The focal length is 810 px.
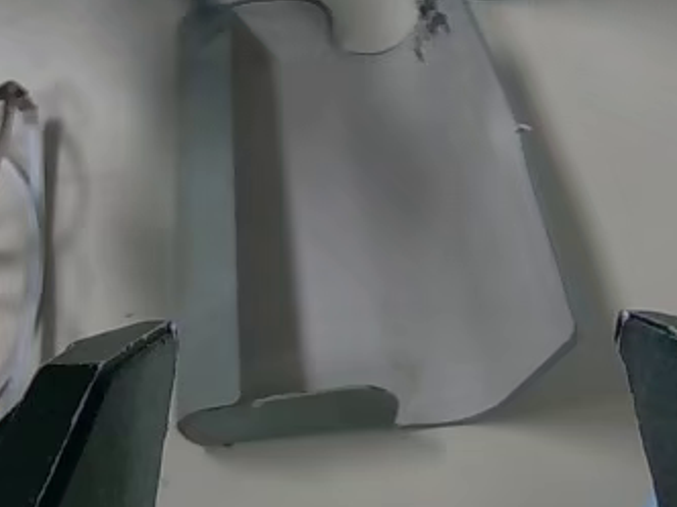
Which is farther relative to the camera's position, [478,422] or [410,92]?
[410,92]

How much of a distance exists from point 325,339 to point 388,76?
10.5 cm

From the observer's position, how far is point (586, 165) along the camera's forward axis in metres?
0.26

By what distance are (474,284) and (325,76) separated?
94 mm

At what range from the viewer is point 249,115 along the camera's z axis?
0.27 m

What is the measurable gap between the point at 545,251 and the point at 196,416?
0.10m

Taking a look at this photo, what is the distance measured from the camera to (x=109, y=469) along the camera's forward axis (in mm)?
75

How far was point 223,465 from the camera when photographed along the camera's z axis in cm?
20.7

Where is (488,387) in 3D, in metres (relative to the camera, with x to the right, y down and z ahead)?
(0.040, 0.037, 0.217)

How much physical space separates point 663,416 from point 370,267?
0.483 ft

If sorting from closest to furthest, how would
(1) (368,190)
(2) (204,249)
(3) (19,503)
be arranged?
1. (3) (19,503)
2. (2) (204,249)
3. (1) (368,190)

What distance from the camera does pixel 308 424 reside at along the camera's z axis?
20.0 centimetres

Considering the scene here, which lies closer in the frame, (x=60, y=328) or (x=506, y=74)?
(x=60, y=328)

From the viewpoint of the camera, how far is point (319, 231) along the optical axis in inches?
9.64

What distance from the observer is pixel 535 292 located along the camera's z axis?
0.21 meters

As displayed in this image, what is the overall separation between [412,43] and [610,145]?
78 mm

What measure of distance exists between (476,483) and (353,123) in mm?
124

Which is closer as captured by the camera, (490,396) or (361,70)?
(490,396)

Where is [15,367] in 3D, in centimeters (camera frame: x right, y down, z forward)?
(-9.0, 3.2, 22.0)

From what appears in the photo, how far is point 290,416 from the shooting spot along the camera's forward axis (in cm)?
19.5

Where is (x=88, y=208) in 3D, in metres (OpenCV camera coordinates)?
(-0.079, -0.014, 0.251)

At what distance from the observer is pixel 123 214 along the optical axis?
0.25 meters

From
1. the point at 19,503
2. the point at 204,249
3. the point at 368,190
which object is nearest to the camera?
the point at 19,503
